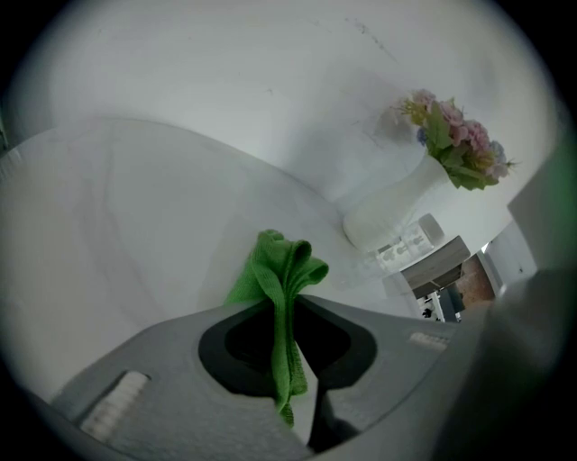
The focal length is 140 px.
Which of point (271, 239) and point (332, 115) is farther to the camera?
point (332, 115)

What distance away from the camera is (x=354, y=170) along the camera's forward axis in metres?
0.269

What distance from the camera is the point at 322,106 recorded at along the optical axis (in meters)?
0.183

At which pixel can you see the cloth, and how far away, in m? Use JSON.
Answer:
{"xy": [281, 267], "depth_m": 0.104}

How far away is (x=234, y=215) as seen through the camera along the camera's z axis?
0.498ft

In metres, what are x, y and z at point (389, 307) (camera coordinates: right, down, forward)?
(0.198, 0.152, 0.201)

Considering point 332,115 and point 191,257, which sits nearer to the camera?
point 191,257

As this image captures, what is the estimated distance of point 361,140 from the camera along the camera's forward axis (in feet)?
0.725

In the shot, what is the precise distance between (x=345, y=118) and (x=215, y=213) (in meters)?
0.266

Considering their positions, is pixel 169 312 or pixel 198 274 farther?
pixel 198 274

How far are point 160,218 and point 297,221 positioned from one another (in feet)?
0.563

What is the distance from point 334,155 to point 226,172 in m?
0.209

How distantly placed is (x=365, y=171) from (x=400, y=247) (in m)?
0.180

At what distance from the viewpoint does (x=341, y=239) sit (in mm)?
240

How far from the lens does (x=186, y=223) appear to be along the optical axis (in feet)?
0.382

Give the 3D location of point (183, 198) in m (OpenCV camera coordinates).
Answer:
(-0.112, -0.033, 0.128)

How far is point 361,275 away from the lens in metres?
0.210

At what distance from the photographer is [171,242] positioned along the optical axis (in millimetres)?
100
